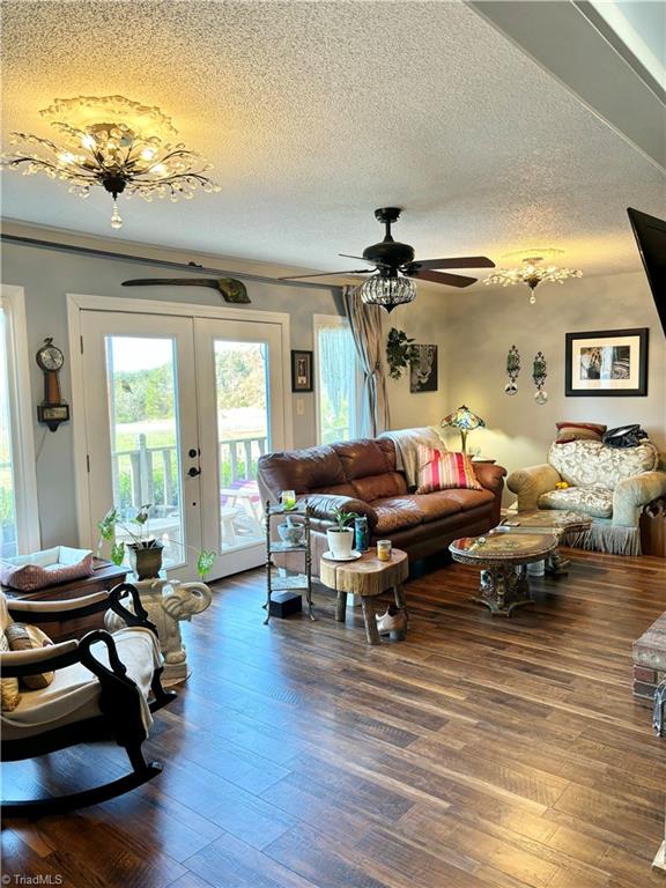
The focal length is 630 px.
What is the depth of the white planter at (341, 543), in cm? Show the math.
Opposite edges: (339, 527), (339, 560)
Actual size ≈ 20.8 cm
Size in pixels = 560 - 527 = 33 px
Distance = focal length * actual size / size in pixels = 630 * 20.8 / 33 = 397.1 cm
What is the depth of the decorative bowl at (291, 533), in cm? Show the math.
Opposite edges: (277, 532), (304, 532)
Actual size ≈ 19.0 cm
Size in pixels = 304 - 277 = 27 px
Distance = focal length * actual size / size in pixels = 630 * 19.0 / 27 = 443.3 cm
